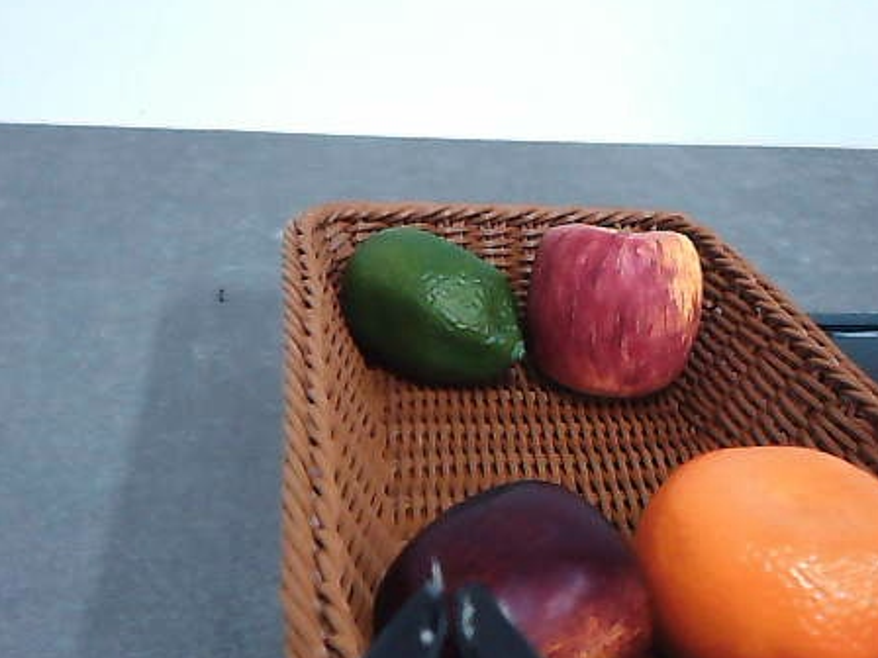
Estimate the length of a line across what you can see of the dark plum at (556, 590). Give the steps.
Actual span: about 6.2 cm
Edges: (412, 540), (654, 625)
Span in the image = sqrt((654 - 412)^2 + (625 - 540)^2) = 256 px
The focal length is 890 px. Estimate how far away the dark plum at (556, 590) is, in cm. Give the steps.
Depth = focal length * actual span / span in the image = 890 * 6.2 / 256 = 21.6 cm
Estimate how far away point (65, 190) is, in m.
0.56
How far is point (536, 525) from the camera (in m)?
0.21
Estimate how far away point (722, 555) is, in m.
0.22
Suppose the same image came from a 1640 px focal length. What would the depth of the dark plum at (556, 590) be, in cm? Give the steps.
Depth = focal length * actual span / span in the image = 1640 * 6.2 / 256 = 39.7 cm
